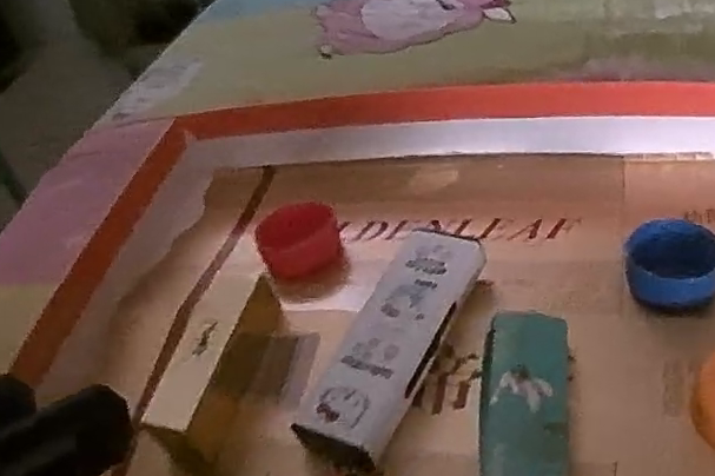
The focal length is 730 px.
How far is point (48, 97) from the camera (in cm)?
204.0
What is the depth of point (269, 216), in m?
0.258
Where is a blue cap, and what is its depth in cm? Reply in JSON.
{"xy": [674, 266], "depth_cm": 21.2}
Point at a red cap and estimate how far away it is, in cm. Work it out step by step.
Pixel: (297, 237)
Opposite edges: (257, 248), (338, 234)
Size in the image = √((338 − 257)² + (248 − 234)²) = 82 px
Actual size ≈ 2.9 cm
Depth = focal length × actual size / size in the image = 730 × 2.9 / 82 = 25.8 cm
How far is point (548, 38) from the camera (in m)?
0.349
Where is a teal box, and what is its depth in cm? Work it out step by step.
Pixel: (524, 438)
Opposite edges: (479, 459), (569, 463)
Size in the image = √((569 − 479)² + (463 − 459)²) = 90 px
Actual size ≈ 2.2 cm
Depth = focal length × actual size / size in the image = 730 × 2.2 / 90 = 17.8 cm
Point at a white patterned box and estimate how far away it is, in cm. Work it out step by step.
Pixel: (394, 345)
Opposite edges: (352, 319), (430, 362)
Size in the image = √((430 − 352)² + (362 − 319)²) = 89 px
Actual size ≈ 2.6 cm
Depth = focal length × actual size / size in the image = 730 × 2.6 / 89 = 21.3 cm
